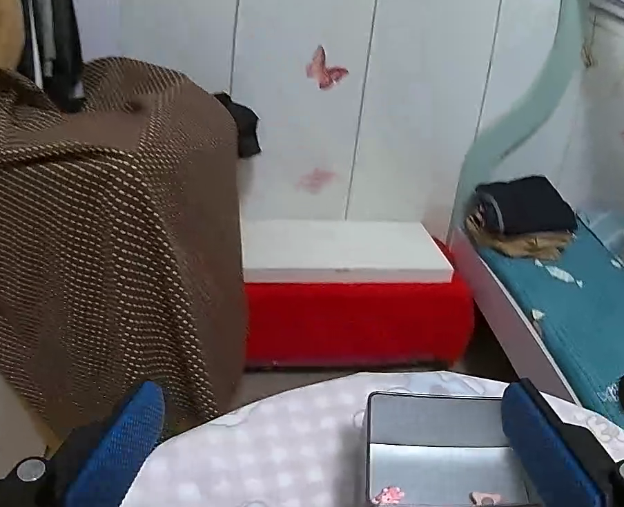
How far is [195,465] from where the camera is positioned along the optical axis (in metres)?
0.293

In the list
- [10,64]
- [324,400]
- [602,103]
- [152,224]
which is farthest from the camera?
[602,103]

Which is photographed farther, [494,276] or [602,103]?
[602,103]

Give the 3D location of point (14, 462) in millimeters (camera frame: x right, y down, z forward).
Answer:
(-684, 465, 698)

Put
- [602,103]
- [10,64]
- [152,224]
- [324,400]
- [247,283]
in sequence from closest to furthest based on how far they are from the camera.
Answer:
[324,400]
[152,224]
[10,64]
[247,283]
[602,103]

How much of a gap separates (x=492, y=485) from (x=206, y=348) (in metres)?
0.507

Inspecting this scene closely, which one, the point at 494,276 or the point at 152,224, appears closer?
the point at 152,224

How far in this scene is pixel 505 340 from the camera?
1055 millimetres

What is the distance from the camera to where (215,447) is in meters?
0.310

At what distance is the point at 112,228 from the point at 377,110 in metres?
0.947

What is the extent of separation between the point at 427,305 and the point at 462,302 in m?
0.111

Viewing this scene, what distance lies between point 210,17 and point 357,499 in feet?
3.972

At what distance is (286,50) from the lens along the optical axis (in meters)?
1.133

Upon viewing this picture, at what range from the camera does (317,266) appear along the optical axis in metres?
1.152

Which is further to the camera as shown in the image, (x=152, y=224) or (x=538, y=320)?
(x=538, y=320)

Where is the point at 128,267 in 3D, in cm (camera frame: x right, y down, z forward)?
(-25.7, 1.9, 55.5)

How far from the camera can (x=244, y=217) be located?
1376 millimetres

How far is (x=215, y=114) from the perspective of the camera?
33.02 inches

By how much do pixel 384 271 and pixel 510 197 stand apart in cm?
46.5

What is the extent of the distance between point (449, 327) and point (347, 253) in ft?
1.266

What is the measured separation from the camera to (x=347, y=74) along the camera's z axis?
1.183m

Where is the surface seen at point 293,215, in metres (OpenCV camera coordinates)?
(-0.061, -0.125, 1.402)

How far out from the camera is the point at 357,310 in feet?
3.817
